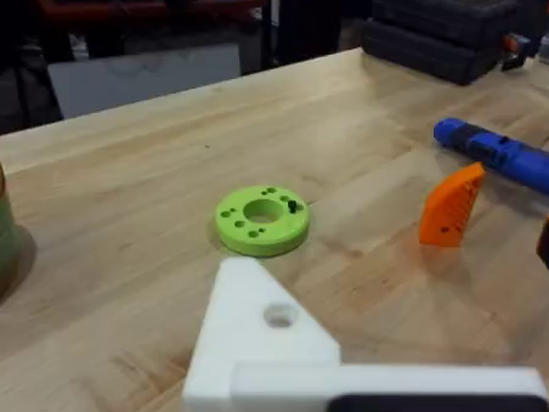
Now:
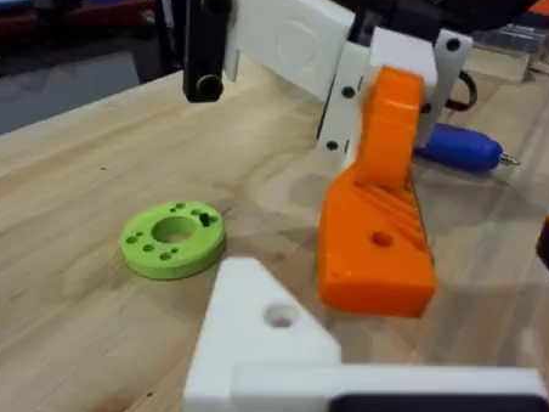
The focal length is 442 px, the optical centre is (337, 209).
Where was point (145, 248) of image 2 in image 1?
[236, 224]
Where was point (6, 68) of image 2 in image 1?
[129, 47]
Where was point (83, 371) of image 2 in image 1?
[170, 323]
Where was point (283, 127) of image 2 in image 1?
[374, 130]
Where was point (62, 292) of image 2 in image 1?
[160, 250]
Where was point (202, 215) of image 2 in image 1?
[290, 202]
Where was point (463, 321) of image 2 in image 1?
[534, 350]
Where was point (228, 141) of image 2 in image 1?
[321, 137]
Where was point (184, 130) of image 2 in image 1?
[281, 122]
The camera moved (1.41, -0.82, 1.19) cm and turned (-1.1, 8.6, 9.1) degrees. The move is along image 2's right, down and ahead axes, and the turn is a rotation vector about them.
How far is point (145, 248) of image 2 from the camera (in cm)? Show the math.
In image 1: (236, 224)
Lens distortion: small
Without the rotation = (236, 224) rotated by (1.1, -8.6, -9.1) degrees = (167, 238)
Disparity in x = 167 - 145 = 22 px
Pixels from centre = 167 - 337 = -170 px
Depth = (focal length × move right - pixels from centre × move ahead) / disparity = (442 × 1.41 - (-170) × 1.19) / 22 = (623.22 - (-202.3)) / 22 = 825.52 / 22 = 37.5 cm
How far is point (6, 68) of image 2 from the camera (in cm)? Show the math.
In image 1: (129, 47)
Lens distortion: small
Without the rotation = (129, 47) rotated by (1.1, -8.6, -9.1) degrees = (12, 66)
Disparity in x = 12 - 6 = 6 px, too small to triangulate
Depth by eye ≈ 128.9 cm
